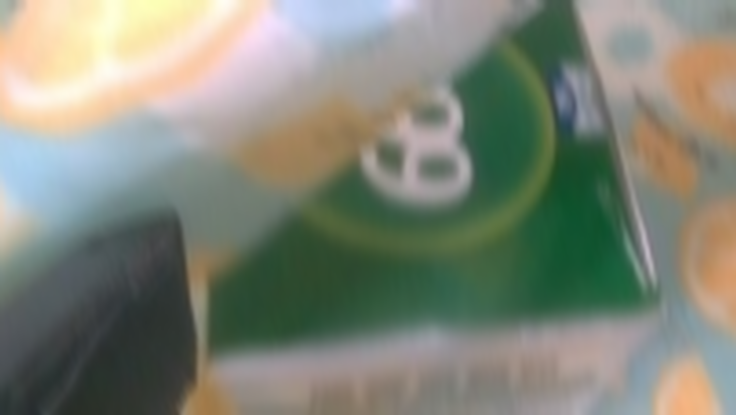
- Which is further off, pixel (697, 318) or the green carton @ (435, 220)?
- pixel (697, 318)
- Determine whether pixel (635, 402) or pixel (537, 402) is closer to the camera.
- pixel (537, 402)
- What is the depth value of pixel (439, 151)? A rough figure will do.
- 14 centimeters
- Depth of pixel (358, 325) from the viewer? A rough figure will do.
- 13 centimeters
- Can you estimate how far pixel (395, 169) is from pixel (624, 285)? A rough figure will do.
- 4 centimeters
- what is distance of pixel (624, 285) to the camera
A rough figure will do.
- 13 centimeters
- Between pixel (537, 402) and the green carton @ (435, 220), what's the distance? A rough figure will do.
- 5 centimeters
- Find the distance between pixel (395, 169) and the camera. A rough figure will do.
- 14 centimeters
